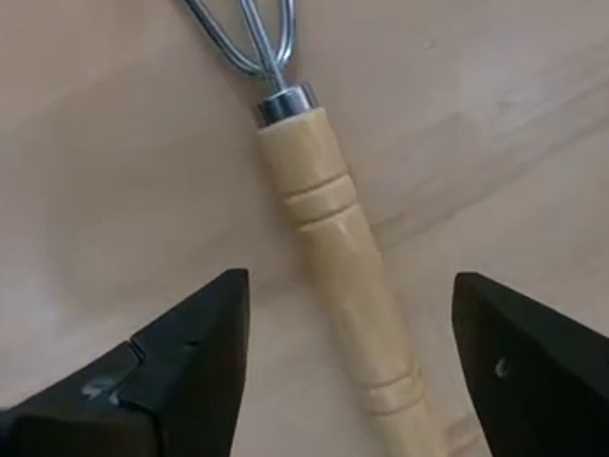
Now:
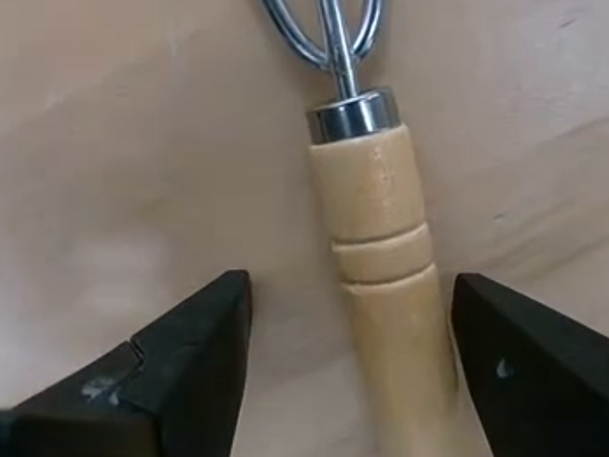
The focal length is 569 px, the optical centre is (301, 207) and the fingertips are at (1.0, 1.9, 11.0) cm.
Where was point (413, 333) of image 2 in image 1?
[354, 256]
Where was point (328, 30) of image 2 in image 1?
[258, 51]
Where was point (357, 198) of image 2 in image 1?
[296, 161]
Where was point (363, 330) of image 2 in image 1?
[314, 260]
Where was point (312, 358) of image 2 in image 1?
[273, 291]
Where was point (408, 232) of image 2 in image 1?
[336, 179]
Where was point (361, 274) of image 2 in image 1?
[307, 215]
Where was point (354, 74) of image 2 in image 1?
[281, 76]
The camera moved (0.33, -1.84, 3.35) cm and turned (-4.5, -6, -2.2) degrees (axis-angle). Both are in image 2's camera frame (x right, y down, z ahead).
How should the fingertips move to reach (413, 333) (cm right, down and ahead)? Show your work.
Match in image 1: (354, 256)
Lens distortion: small
Corrected for the turn = (354, 256) rotated by (4.5, 6, 2.2) degrees = (414, 215)
Parallax in y = 215 − 333 = -118 px
Pixels from centre = 215 − 207 = 8 px
Depth = (focal length × move down − pixels from centre × move ahead) / parallax = (569 × (-1.84) − 8 × 3.35) / (-118) = (-1046.96 − 26.8) / (-118) = -1073.76 / (-118) = 9.1 cm
Right of the camera = (x − centre x) × depth / focal length = (413 − 301) × 9.1 / 569 = 1.8 cm
Down from the camera = (y − centre y) × depth / focal length = (333 − 207) × 9.1 / 569 = 2.0 cm
From the fingertips = (right, down, depth) − fingertips = (1.8, 2.0, 9.1) − (1.0, 1.9, 11.0) = (0.8, 0.1, -1.9) cm
Between the fingers? yes
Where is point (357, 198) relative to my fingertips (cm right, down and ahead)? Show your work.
Match in image 1: (296, 161)
Lens distortion: small
Corrected for the turn = (296, 161) rotated by (4.5, 6, 2.2) degrees = (359, 116)
Parallax in y = 116 − 198 = -82 px
Pixels from centre = 116 − 207 = -91 px
Depth = (focal length × move down − pixels from centre × move ahead) / parallax = (569 × (-1.84) − (-91) × 3.35) / (-82) = (-1046.96 − (-304.85)) / (-82) = -742.11 / (-82) = 9.1 cm
Right of the camera = (x − centre x) × depth / focal length = (357 − 301) × 9.1 / 569 = 0.9 cm
Down from the camera = (y − centre y) × depth / focal length = (198 − 207) × 9.1 / 569 = -0.1 cm
From the fingertips = (right, down, depth) − fingertips = (0.9, -0.1, 9.1) − (1.0, 1.9, 11.0) = (-0.1, -2.0, -1.9) cm
Between the fingers? no
